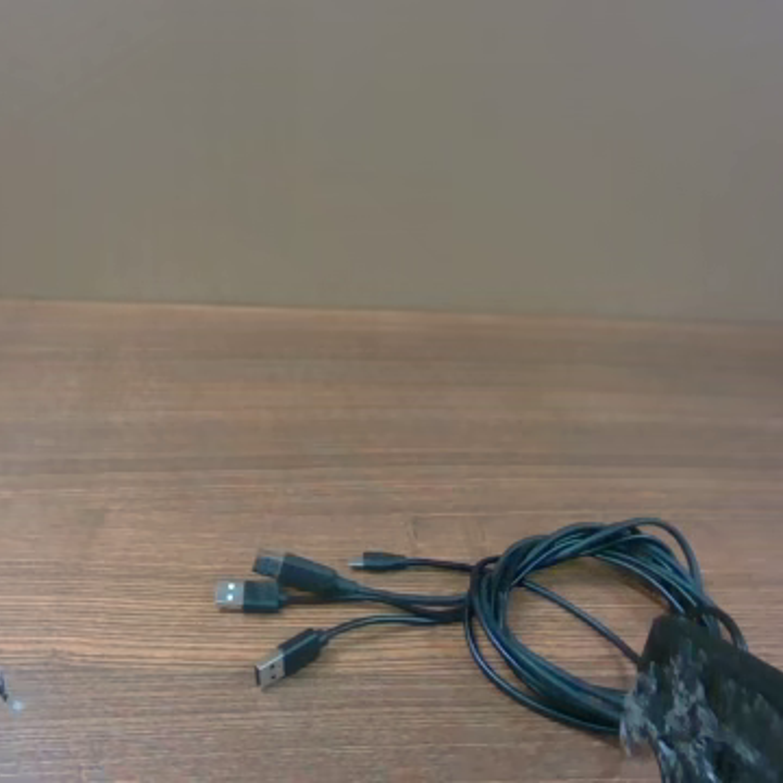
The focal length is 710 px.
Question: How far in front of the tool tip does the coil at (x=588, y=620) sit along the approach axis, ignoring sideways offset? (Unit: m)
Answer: 0.174 meters

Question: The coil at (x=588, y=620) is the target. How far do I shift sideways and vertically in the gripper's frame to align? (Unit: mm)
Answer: 126 millimeters to the right, then 164 millimeters down

